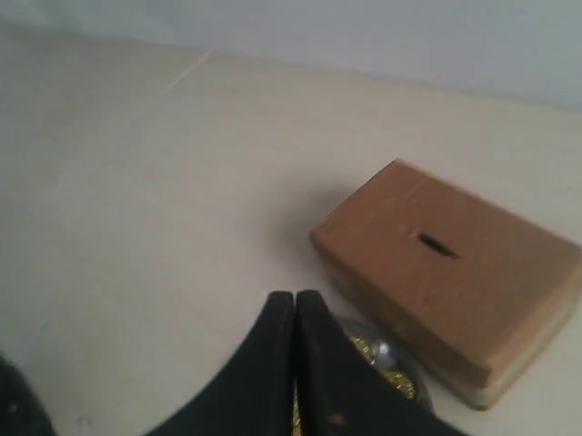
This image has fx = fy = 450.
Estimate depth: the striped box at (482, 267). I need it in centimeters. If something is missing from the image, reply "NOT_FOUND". NOT_FOUND
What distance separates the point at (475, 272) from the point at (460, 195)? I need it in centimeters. 8.5 centimeters
